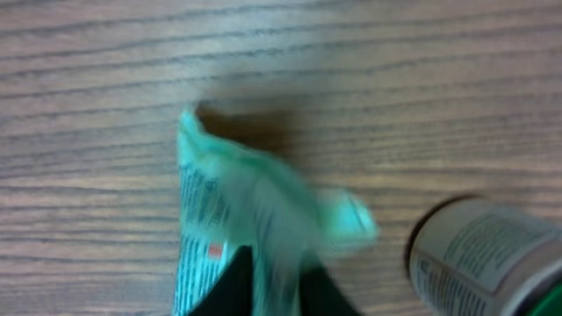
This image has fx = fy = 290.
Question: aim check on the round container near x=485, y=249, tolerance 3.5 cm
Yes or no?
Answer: no

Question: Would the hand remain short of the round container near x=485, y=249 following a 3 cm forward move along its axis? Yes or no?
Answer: no

